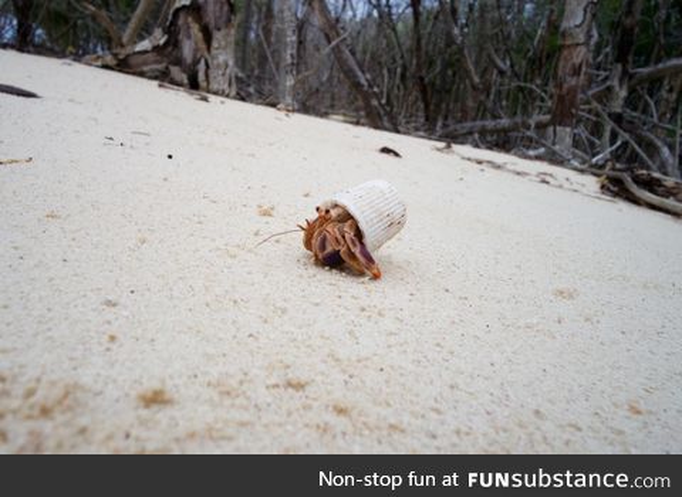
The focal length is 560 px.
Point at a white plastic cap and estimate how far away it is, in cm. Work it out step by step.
Position in the image: (374, 210)
Edges: (351, 188), (397, 233)
Size in pixels = √((397 − 351)² + (233 − 188)²) = 64 px
Physical size ≈ 3.0 cm
Depth = focal length × physical size / size in pixels = 560 × 3.0 / 64 = 26.2 cm
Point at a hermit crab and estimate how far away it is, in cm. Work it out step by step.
Position in the image: (355, 226)
Edges: (314, 256), (397, 196)
Size in pixels = √((397 − 314)² + (256 − 196)²) = 102 px
Physical size ≈ 4.6 cm
Depth = focal length × physical size / size in pixels = 560 × 4.6 / 102 = 25.3 cm
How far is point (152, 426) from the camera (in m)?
0.152
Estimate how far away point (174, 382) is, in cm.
16.5
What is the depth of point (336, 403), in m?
0.169
